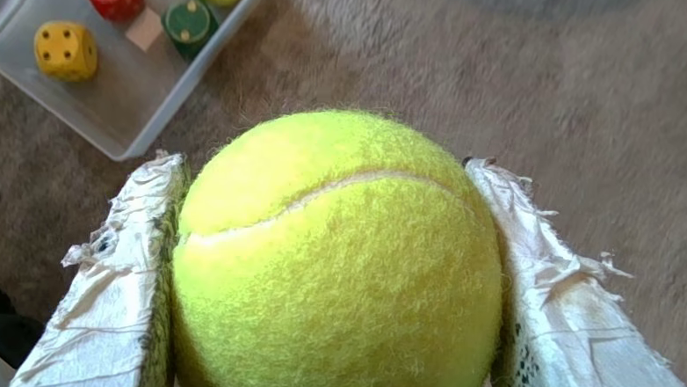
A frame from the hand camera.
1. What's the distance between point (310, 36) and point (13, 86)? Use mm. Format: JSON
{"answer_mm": 342}
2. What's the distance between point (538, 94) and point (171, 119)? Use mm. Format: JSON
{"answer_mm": 409}
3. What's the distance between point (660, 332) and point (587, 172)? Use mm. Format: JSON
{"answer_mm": 195}
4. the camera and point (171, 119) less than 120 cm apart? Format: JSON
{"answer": true}
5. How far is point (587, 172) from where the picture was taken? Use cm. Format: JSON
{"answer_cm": 66.0}
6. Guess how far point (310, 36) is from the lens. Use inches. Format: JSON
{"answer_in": 25.2}
